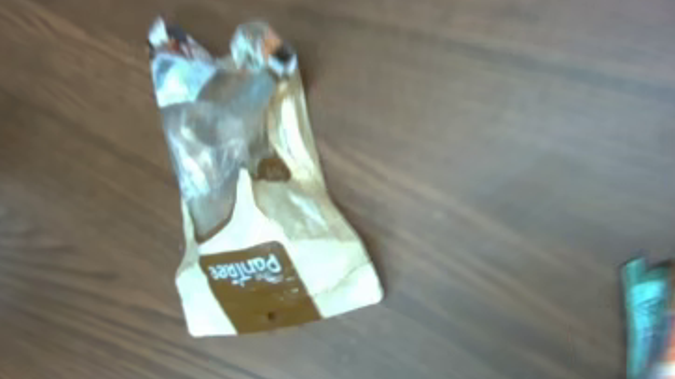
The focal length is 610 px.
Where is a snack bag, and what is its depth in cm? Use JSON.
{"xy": [276, 269], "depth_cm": 38.4}
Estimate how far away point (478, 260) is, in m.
0.380
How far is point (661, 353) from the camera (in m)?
0.304
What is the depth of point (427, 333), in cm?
39.0
